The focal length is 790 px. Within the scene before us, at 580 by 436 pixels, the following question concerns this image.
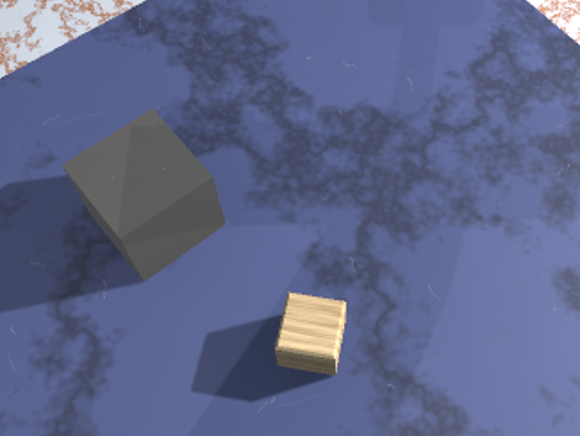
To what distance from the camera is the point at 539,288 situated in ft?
1.303

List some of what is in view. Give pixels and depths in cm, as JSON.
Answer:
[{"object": "block", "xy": [311, 333], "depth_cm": 36.5}, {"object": "cube", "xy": [147, 193], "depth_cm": 37.6}]

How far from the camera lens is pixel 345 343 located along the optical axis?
0.390 m

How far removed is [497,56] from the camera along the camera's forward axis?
1.527 ft

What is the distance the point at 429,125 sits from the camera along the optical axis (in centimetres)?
44.5

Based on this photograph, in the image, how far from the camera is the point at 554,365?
1.244 feet

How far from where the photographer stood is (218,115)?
17.92 inches

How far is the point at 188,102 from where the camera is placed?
46.0cm

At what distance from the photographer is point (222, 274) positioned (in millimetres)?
411
